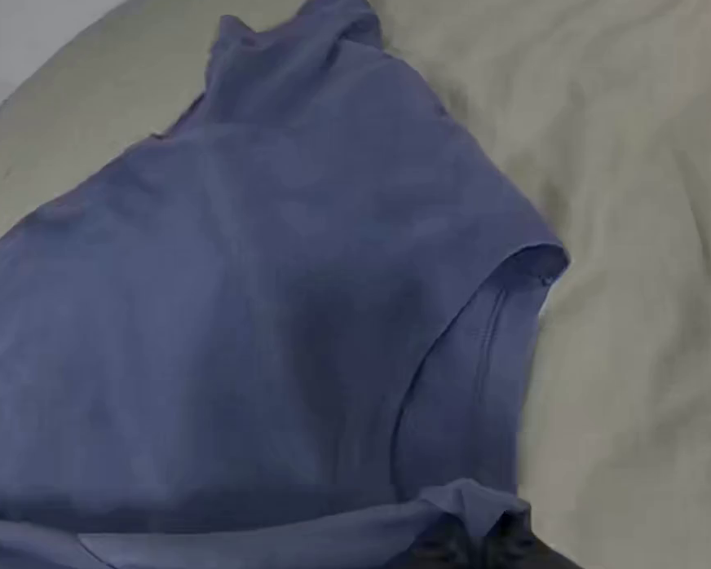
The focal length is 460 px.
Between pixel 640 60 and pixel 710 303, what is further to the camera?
pixel 640 60

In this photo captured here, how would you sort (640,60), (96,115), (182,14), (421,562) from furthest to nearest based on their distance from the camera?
(182,14)
(96,115)
(640,60)
(421,562)

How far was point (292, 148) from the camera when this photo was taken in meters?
0.25

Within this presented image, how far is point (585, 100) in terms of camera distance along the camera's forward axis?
0.21 m

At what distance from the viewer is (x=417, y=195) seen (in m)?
0.20

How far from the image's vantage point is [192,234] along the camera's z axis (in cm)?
24.9

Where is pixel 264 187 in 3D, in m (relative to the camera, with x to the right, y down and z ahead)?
(-0.049, -0.050, 0.241)

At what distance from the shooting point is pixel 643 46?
0.719ft

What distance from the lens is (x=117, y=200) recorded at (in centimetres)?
29.6

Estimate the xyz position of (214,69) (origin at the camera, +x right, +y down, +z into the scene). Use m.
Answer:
(-0.109, -0.155, 0.313)

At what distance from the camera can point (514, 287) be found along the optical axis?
0.559 feet

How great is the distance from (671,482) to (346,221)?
0.17 m

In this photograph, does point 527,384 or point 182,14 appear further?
point 182,14

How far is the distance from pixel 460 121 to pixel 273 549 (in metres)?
0.21

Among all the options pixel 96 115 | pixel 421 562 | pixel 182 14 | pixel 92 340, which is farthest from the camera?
pixel 182 14

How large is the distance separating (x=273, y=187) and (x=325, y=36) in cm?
12.7

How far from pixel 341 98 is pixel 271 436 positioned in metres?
0.18

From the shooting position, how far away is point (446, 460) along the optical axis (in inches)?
5.82

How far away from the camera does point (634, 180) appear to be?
177 millimetres

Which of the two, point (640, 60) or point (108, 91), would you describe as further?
point (108, 91)

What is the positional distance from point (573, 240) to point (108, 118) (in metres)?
0.46

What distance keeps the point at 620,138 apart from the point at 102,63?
66.8 cm

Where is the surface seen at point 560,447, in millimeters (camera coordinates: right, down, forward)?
(67, 55, 138)
